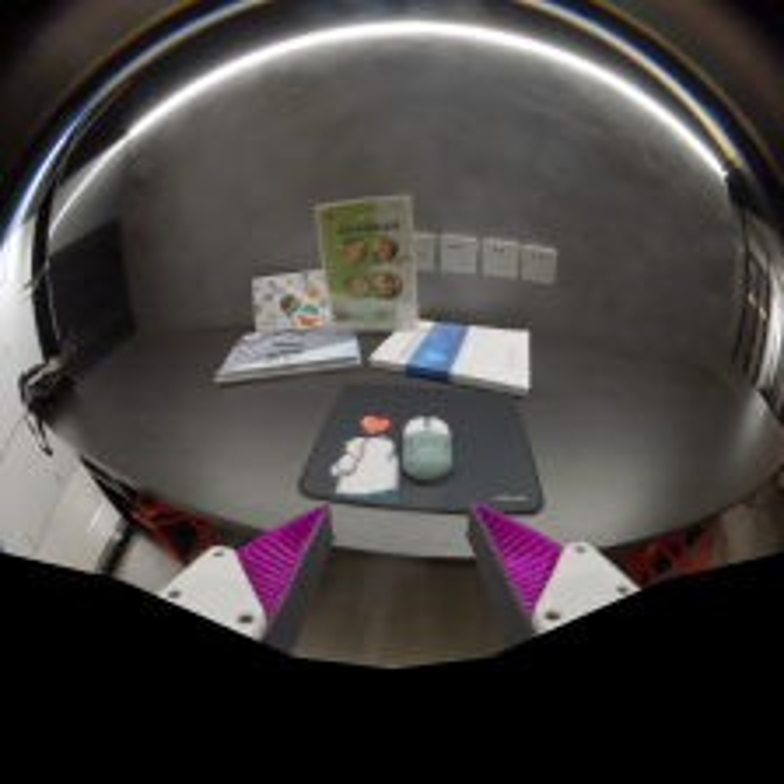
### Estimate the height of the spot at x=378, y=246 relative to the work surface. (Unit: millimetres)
216

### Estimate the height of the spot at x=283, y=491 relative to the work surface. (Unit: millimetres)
0

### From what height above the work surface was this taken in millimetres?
284

